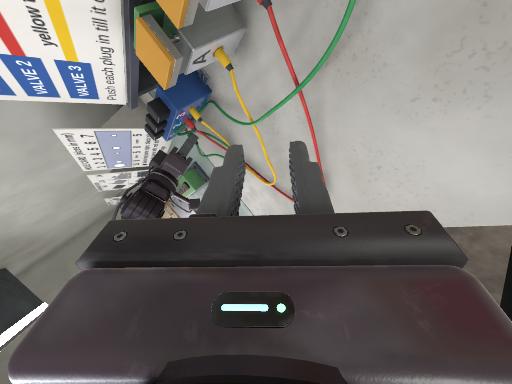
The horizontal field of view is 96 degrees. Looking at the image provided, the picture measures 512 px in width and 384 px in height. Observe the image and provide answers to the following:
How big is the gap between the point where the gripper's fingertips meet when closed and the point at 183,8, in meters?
0.166

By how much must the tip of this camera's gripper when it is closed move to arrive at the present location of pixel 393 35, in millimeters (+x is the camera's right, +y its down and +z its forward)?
(134, -135, 76)

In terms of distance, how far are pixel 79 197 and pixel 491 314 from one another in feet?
6.580

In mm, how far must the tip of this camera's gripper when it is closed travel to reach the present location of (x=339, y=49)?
210

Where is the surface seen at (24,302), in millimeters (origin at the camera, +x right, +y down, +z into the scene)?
(-1728, 825, 1727)

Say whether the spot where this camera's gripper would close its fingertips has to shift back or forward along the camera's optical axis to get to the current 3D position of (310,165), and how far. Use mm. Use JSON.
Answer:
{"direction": "back", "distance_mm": 36}

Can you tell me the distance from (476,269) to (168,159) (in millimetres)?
1755

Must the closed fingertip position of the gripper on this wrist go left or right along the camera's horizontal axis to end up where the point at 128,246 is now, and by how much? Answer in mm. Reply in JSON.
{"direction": "left", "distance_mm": 48}

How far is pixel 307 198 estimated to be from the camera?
0.339 feet

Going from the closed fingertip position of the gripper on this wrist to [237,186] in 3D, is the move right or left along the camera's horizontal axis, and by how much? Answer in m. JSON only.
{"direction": "left", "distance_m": 0.018}

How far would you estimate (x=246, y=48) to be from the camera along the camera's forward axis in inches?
14.47

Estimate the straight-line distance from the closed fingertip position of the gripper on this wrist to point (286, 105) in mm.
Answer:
257

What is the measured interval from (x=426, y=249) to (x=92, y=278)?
9.1 cm

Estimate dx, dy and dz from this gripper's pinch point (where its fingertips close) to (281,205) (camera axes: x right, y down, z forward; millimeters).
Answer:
(59, 60, 440)

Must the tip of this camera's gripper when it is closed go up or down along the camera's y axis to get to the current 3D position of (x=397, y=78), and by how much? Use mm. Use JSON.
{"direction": "up", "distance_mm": 101}

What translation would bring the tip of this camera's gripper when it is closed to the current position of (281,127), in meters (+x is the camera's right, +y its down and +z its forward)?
(0.039, -0.093, 0.264)

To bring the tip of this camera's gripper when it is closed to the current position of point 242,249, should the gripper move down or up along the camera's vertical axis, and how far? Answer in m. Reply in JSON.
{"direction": "down", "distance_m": 0.042}

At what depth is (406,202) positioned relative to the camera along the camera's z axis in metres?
0.350

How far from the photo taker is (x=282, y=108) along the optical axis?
1.298 ft

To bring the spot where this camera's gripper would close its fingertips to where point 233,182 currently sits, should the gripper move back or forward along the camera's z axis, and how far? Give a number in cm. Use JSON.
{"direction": "back", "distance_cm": 4.1}
